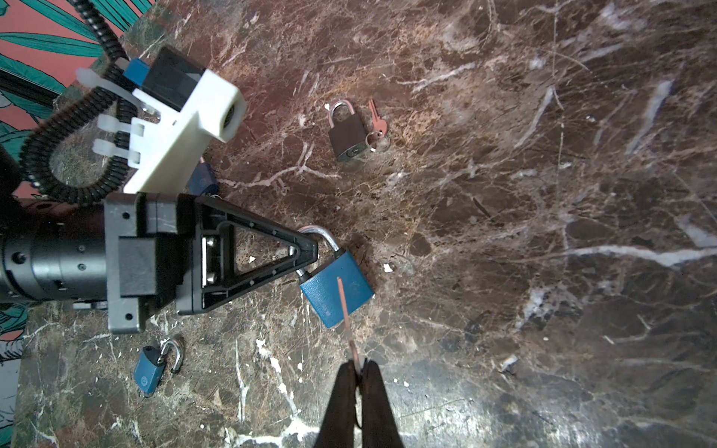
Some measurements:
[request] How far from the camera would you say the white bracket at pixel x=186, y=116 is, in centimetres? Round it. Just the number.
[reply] 15
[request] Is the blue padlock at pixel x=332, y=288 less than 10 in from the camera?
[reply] Yes.
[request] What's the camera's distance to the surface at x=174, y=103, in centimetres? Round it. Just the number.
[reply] 14
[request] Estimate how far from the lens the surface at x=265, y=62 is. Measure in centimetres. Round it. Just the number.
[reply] 29
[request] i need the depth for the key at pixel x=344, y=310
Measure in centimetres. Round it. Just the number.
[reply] 16
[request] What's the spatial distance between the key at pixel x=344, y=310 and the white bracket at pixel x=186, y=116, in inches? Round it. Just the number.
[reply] 6
